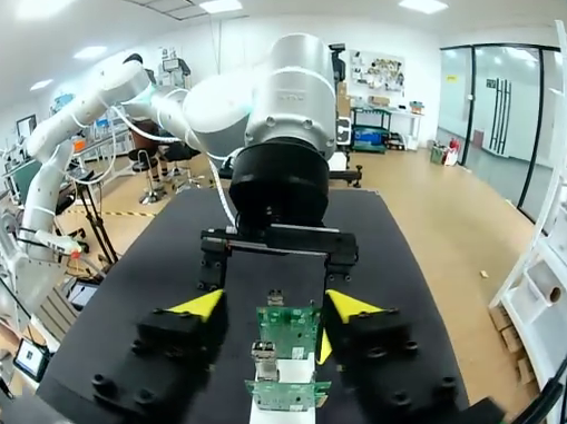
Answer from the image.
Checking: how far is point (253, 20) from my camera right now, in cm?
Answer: 290.6
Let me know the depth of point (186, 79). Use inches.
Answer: 130.1
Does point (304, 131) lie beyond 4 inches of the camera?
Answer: Yes
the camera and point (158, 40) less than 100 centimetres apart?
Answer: No
